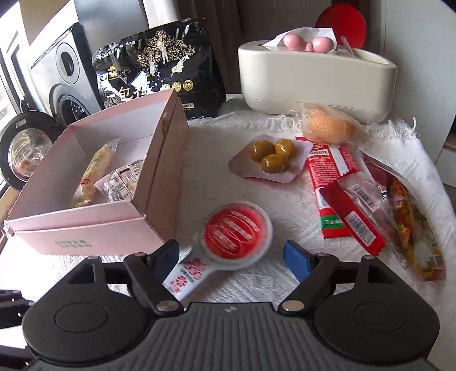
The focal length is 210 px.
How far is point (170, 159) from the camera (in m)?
0.20
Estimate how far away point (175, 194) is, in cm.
20.5
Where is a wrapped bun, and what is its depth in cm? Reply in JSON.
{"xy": [327, 128], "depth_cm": 19.7}
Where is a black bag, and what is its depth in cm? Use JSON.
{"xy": [160, 68], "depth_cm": 28.6}
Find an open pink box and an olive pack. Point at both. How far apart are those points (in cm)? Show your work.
Open pink box: pixel (85, 228), depth ≈ 13.8 cm
Olive pack: pixel (272, 159), depth ≈ 21.2 cm
Difference in the image plane ≈ 16.8 cm
Depth difference = 21.2 - 13.8 = 7.4 cm
Straight-line distance = √(difference in the image plane² + depth difference²) = √(16.8² + 7.4²) = 18.4 cm
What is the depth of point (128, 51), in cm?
26.6
